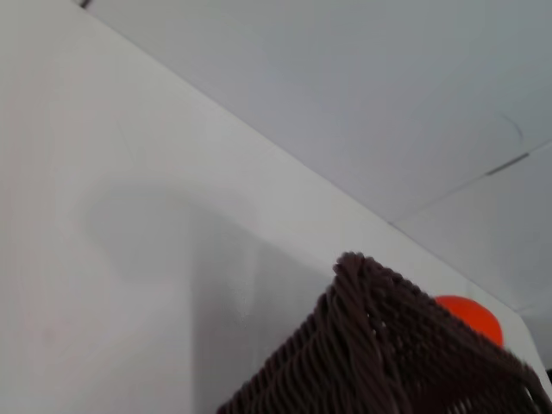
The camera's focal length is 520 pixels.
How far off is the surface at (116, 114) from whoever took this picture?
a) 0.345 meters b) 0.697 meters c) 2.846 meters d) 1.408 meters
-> a
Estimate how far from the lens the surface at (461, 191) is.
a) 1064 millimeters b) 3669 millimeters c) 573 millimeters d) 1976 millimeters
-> c
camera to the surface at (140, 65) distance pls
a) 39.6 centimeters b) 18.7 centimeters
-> a
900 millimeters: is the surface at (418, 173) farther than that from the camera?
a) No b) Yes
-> a
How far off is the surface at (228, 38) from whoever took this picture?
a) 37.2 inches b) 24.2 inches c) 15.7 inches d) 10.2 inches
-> c
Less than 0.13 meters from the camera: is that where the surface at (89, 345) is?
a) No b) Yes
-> a
